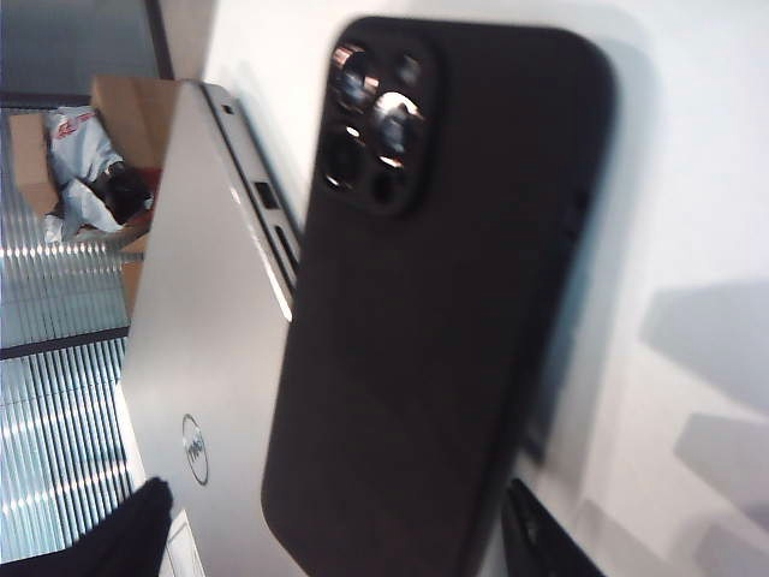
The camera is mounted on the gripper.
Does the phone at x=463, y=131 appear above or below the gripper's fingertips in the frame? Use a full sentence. In the frame, the phone at x=463, y=131 is above the gripper's fingertips.
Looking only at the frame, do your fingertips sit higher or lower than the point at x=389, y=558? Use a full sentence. In the frame, the fingertips appear higher than the point at x=389, y=558.
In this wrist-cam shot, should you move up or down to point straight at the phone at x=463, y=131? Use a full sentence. To be aimed dead at the phone at x=463, y=131, I should move in my camera view up.
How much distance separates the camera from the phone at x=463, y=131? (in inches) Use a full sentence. In camera coordinates, the phone at x=463, y=131 has a depth of 4.6 inches.
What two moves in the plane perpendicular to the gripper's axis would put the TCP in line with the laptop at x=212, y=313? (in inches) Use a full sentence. To center the laptop at x=212, y=313 on the tool axis, the gripper moves 3.0 inches left and 2.3 inches down.
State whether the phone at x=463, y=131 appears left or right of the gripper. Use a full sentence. To line up with the phone at x=463, y=131, the gripper must shift right.
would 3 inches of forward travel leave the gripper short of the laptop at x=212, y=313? Yes.
